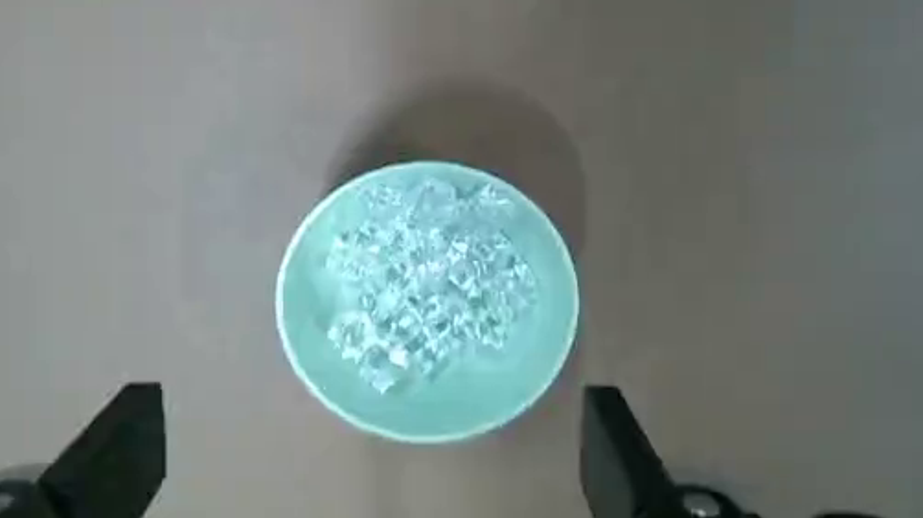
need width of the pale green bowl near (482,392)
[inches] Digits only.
5.3
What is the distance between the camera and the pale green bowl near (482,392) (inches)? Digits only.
13.7
